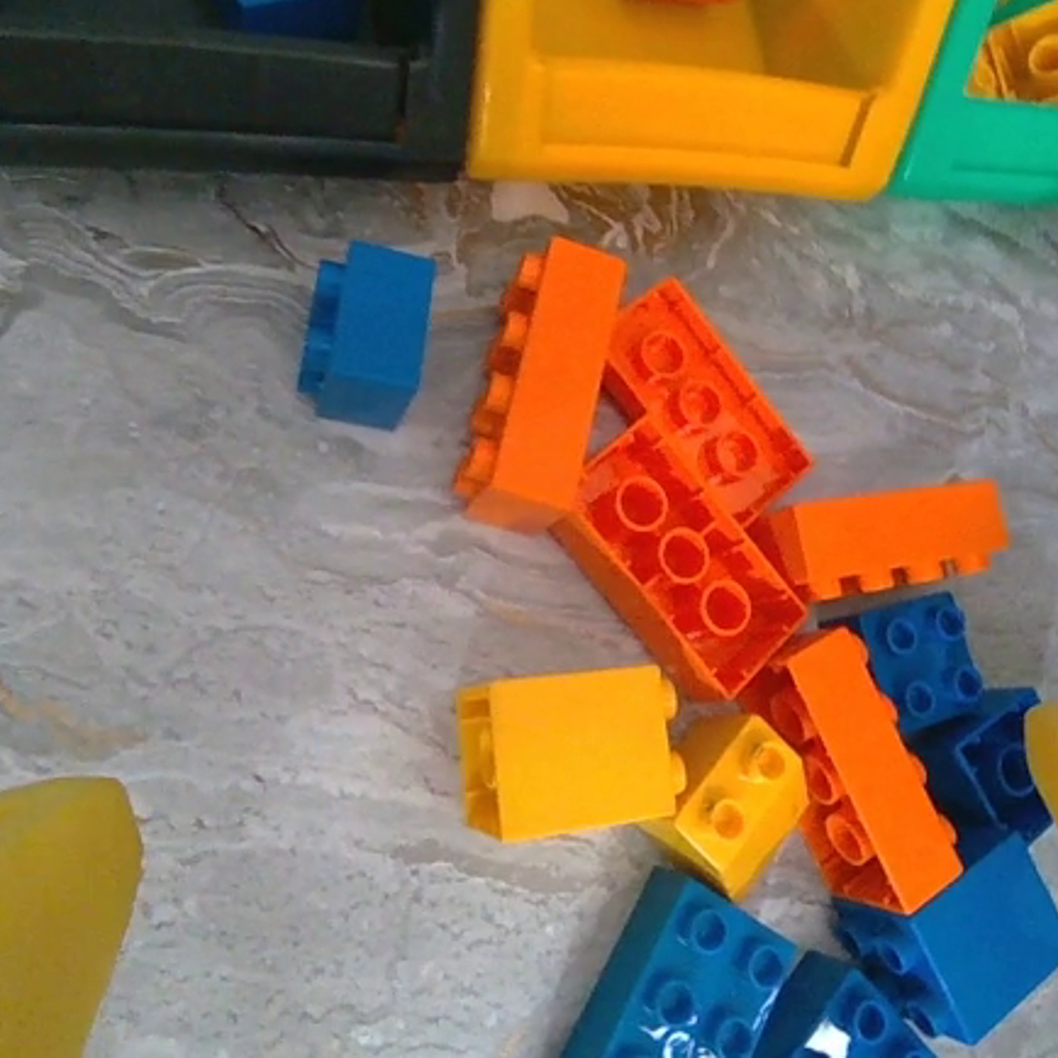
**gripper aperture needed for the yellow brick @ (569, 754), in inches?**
1.2 inches

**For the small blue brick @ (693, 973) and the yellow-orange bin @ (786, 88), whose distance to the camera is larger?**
the yellow-orange bin

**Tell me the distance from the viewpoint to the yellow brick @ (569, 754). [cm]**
19.6 centimeters

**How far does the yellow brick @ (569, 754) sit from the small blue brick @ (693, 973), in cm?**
5.8 centimeters

